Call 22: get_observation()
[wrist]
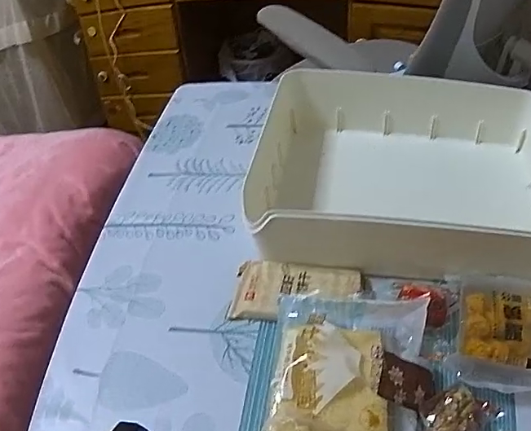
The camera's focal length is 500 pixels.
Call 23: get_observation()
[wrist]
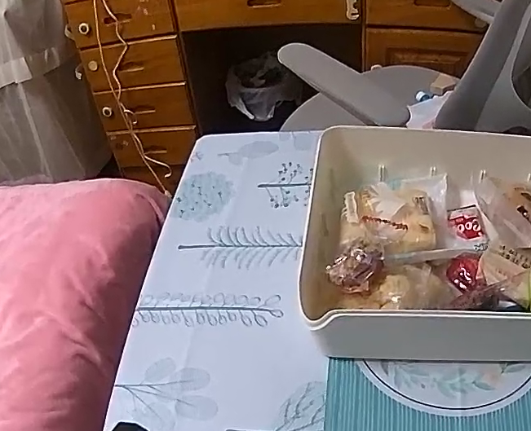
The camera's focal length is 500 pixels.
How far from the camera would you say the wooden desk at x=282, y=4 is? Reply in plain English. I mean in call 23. About 48.2 inches.
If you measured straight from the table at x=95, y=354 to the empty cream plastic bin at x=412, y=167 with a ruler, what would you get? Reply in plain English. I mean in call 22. approx 16.3 inches
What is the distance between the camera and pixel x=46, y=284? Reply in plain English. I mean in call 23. Pixel x=46, y=284 sits about 29.5 inches away.
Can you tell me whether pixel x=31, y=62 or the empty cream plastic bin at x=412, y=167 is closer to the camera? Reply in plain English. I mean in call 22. That would be the empty cream plastic bin at x=412, y=167.
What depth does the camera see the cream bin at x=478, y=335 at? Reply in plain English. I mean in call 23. The cream bin at x=478, y=335 sits about 14.9 inches away.
